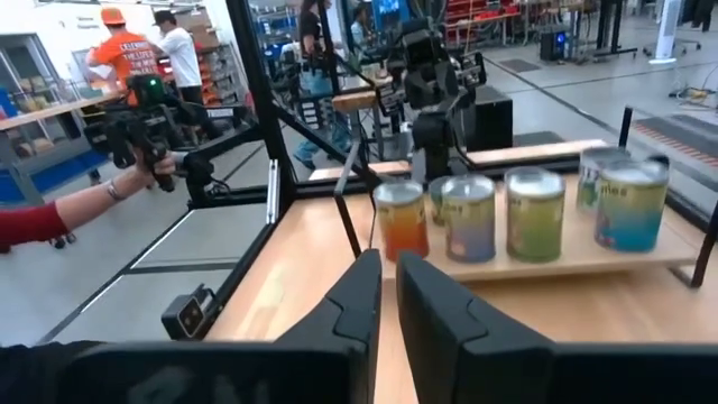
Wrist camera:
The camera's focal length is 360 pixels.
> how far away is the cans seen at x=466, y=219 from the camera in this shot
459 millimetres or so.
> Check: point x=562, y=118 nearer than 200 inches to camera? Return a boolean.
true
